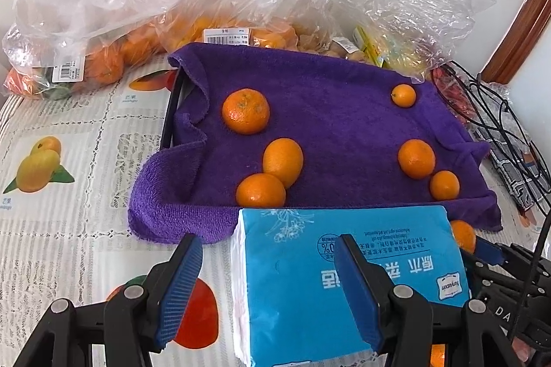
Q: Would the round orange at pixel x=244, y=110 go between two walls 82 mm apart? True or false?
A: True.
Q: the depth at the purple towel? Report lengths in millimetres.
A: 299
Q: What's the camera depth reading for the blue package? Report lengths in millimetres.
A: 113
